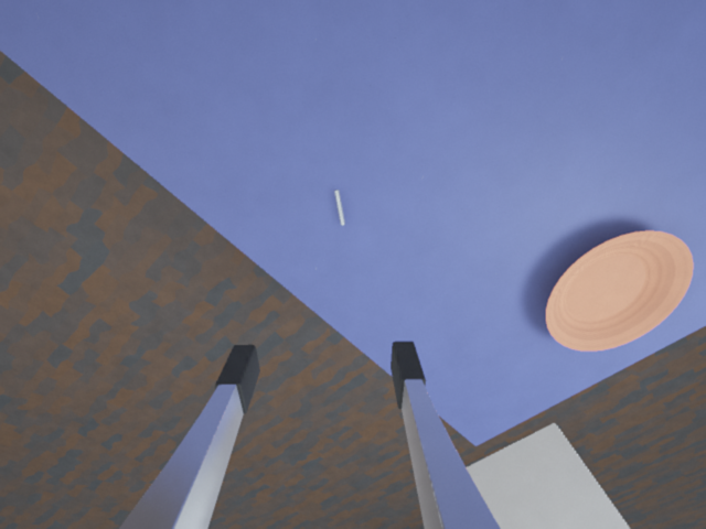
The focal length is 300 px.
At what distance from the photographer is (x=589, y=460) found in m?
1.738

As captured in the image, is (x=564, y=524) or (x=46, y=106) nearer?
(x=46, y=106)

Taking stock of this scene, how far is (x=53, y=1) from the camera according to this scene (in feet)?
0.857

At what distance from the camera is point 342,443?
1.554 m

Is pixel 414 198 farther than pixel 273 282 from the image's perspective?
No

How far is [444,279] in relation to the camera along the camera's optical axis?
40.9 cm

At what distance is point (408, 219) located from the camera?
0.368m

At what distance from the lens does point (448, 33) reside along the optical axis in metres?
0.286

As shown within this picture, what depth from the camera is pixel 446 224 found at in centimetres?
37.3

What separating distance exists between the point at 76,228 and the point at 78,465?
1.363 m

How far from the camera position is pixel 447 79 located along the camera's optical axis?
0.303 meters

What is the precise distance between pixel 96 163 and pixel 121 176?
0.235 ft

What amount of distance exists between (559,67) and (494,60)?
69 mm

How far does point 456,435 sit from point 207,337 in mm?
1331

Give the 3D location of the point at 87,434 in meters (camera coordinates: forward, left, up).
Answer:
(1.426, 1.265, -0.813)

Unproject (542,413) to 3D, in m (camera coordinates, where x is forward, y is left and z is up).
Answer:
(1.526, -0.965, -0.763)

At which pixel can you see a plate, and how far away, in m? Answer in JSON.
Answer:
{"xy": [619, 291], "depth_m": 0.428}
